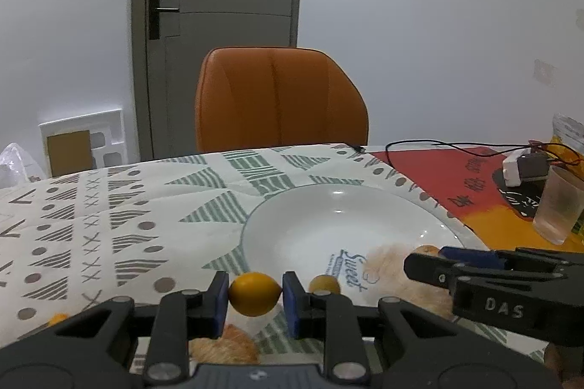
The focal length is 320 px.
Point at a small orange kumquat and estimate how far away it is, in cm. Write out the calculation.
Pixel: (255, 294)
Endpoints: (245, 315), (262, 273)
Span in pixels = sqrt((262 - 245)^2 + (315 - 273)^2) = 45 px
True span: about 2.1 cm
Depth = focal length * true span / span in pixels = 320 * 2.1 / 45 = 14.9 cm
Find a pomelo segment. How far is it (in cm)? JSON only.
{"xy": [224, 347], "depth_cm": 19.0}
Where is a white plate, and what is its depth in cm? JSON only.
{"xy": [328, 214], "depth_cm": 32.4}
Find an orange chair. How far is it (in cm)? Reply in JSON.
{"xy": [279, 99], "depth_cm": 76.7}
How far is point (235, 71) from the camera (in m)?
0.678
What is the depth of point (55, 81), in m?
1.243
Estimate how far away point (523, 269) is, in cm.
15.8
